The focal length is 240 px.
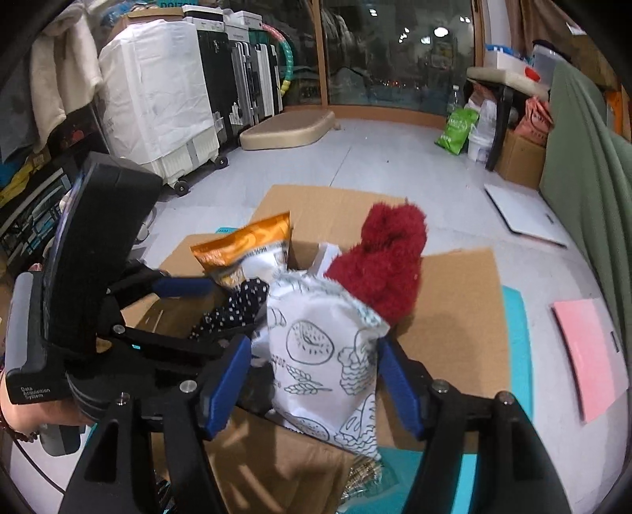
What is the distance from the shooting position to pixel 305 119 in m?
1.023

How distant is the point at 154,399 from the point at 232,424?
0.070 metres

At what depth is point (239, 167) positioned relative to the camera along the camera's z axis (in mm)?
806

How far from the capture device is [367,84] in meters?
1.402

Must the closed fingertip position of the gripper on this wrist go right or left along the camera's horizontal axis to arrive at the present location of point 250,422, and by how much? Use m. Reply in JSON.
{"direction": "left", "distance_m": 0.038}

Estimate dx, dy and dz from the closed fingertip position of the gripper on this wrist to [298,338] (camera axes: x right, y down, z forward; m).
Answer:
(-0.008, -0.008, -0.026)

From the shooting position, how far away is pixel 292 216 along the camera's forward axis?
0.823 feet

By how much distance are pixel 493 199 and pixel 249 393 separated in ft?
2.542

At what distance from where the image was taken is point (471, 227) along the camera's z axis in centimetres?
47.1

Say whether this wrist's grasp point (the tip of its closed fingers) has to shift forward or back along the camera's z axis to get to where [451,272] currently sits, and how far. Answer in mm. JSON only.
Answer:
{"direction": "forward", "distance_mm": 28}

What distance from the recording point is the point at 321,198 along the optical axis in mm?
259

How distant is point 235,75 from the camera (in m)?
0.802

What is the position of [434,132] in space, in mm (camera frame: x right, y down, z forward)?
(676, -789, 1076)

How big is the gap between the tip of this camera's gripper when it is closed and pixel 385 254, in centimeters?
6.3

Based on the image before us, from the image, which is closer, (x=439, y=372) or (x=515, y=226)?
(x=439, y=372)

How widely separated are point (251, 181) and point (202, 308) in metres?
0.593

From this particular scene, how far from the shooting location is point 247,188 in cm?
66.3

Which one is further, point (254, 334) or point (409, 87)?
point (409, 87)

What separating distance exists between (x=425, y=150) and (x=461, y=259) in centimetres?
91.1

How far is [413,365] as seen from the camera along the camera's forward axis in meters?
0.087

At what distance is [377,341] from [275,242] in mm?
134

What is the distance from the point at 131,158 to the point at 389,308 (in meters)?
0.885

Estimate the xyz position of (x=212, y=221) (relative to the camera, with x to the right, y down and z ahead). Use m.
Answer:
(-0.252, -0.128, 0.556)

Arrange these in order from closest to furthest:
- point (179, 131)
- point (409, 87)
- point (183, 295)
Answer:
point (183, 295)
point (179, 131)
point (409, 87)

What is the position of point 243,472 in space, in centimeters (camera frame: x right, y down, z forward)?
(-4.0, 11.4, 10.0)

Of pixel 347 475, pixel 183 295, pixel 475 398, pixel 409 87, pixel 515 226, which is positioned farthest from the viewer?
pixel 409 87
